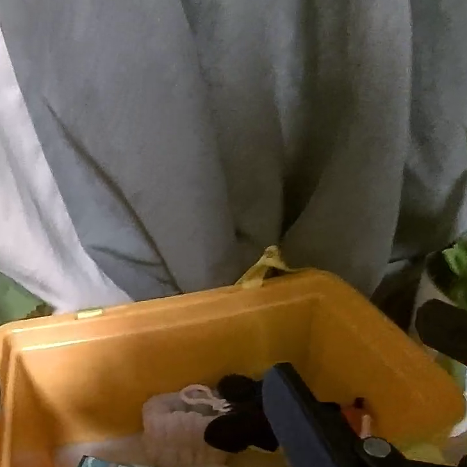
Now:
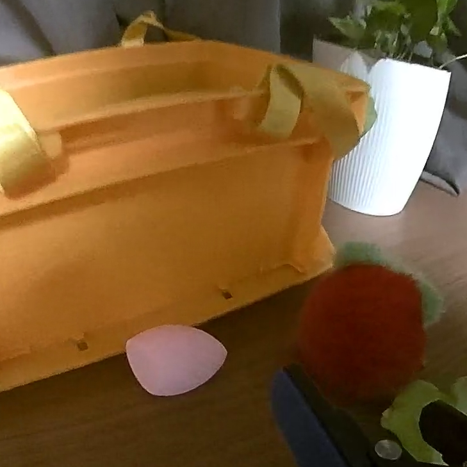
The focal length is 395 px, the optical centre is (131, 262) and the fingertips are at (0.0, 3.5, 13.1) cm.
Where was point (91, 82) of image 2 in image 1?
[209, 327]
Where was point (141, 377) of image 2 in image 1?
out of view
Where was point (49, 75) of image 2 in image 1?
[169, 322]
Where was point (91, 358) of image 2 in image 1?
out of view
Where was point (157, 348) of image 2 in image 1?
out of view
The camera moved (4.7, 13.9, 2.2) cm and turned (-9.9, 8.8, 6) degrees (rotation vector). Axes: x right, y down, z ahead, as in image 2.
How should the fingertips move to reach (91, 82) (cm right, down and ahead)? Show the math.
Same point in image 1: (209, 327)
Lens distortion: too large to triangulate
Depth ≈ 29.5 cm
Right of the camera ≈ -3.2 cm
Down from the camera ≈ -14.5 cm
Offset = (right, down, depth) − fingertips = (-3.2, -14.5, 29.5) − (0.0, 3.5, 13.1) = (-3.2, -18.0, 16.4) cm
Between the fingers? no
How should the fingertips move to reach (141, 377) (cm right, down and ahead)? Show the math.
Same point in image 1: out of view, so can't triangulate
Depth ≈ 19.3 cm
Right of the camera ≈ 0.5 cm
Down from the camera ≈ 5.8 cm
Offset = (right, down, depth) − fingertips = (0.5, 5.8, 19.3) − (0.0, 3.5, 13.1) = (0.5, 2.3, 6.2) cm
Between the fingers? no
